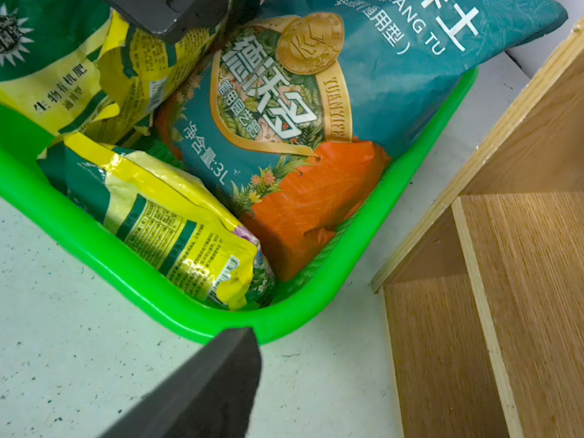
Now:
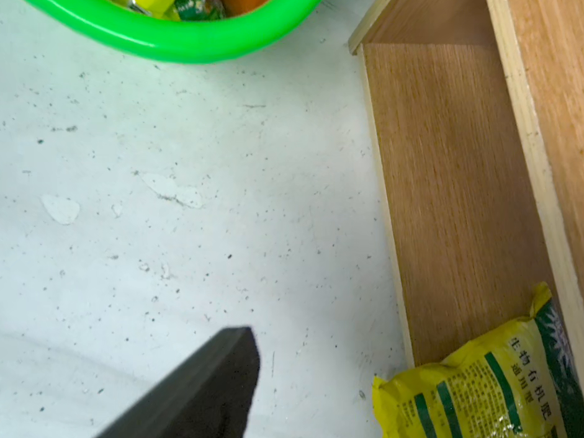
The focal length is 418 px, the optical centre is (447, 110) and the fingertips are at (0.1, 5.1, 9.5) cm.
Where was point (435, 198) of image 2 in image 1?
out of view
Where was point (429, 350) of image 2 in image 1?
out of view
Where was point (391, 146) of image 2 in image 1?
[408, 386]
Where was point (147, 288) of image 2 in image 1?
out of view
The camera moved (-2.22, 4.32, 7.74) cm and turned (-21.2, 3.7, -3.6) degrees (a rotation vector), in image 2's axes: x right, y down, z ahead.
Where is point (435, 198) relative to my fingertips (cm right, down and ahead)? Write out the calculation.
In image 1: out of view, so can't triangulate
Depth by eye ~ 30.2 cm
Right of the camera ~ -0.8 cm
Down from the camera ~ 5.9 cm
Offset = (right, down, depth) - fingertips = (-0.8, 5.9, 30.2) - (0.1, 5.1, 9.5) = (-0.9, 0.8, 20.7) cm
Between the fingers? no
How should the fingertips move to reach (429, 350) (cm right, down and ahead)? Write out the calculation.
In image 1: out of view, so can't triangulate
Depth by eye ~ 27.1 cm
Right of the camera ~ -1.2 cm
Down from the camera ~ 14.6 cm
Offset = (right, down, depth) - fingertips = (-1.2, 14.6, 27.1) - (0.1, 5.1, 9.5) = (-1.3, 9.5, 17.6) cm
Between the fingers? no
